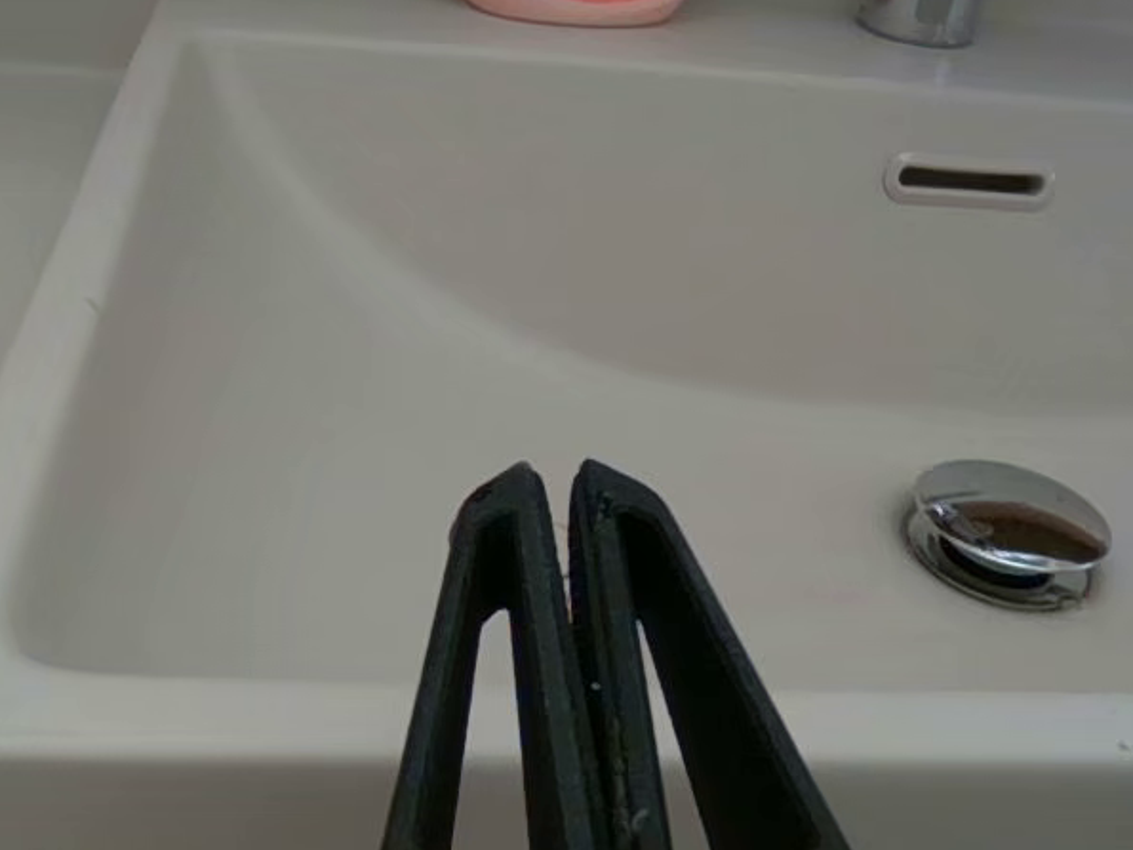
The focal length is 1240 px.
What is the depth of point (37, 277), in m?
0.39
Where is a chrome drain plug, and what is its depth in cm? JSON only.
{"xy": [1008, 530], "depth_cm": 43.2}
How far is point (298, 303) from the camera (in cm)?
43.3
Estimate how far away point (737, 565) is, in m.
0.42
